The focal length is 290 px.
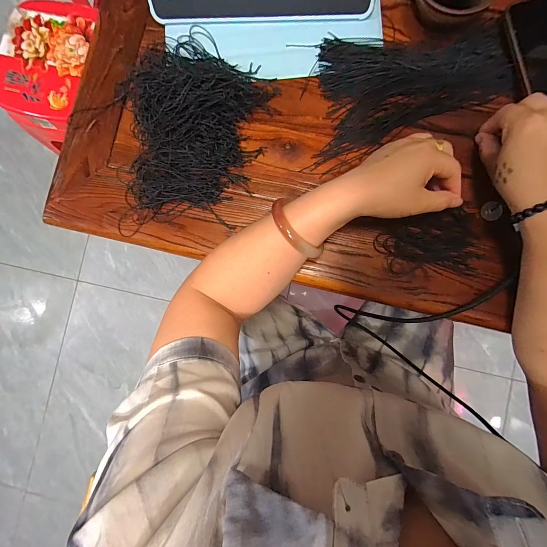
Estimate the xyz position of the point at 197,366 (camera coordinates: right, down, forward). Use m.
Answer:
(-0.060, 0.074, 0.228)

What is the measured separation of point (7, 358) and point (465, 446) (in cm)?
147.4

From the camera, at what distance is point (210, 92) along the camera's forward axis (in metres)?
0.303

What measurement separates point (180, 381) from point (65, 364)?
1.169 m

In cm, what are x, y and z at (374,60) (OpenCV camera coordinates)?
(11.6, -24.4, 32.9)

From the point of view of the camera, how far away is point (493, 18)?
1.085 feet

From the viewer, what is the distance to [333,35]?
1.125ft

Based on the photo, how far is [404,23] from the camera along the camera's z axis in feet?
1.125

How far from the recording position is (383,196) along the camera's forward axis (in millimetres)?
250

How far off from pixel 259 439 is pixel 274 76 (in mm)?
382

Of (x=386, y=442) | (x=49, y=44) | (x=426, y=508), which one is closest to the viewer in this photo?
(x=426, y=508)

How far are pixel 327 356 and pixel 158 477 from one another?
12.28 inches

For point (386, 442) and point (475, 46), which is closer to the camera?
point (386, 442)

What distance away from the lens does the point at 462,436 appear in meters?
0.221

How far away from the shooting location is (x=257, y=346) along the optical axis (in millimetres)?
505

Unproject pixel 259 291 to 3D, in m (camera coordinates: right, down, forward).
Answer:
(-0.014, 0.018, 0.289)

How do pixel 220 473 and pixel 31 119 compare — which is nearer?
pixel 220 473

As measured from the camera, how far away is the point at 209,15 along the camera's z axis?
0.358 meters

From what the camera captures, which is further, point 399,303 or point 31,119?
point 31,119

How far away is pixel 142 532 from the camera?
5.52 inches

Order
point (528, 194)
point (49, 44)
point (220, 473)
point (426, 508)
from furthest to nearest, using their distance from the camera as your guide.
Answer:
point (49, 44)
point (528, 194)
point (426, 508)
point (220, 473)

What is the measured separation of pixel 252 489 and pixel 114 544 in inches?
2.71

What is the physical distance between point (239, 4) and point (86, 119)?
23.4cm
